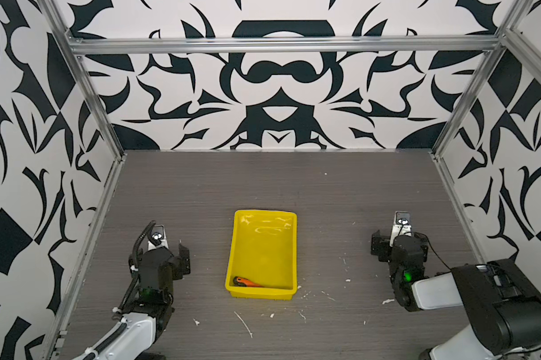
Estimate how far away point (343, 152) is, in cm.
126.2
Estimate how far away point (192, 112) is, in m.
1.16
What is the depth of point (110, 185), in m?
1.21
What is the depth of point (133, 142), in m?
1.25
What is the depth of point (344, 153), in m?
1.26
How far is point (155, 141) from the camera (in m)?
1.24
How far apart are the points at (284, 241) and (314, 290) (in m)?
0.17
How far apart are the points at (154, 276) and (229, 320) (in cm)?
28.6
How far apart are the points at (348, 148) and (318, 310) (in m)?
0.64
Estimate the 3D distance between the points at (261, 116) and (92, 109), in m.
0.56
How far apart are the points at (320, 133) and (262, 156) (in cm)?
23.1
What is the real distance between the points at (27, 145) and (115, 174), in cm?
42.1
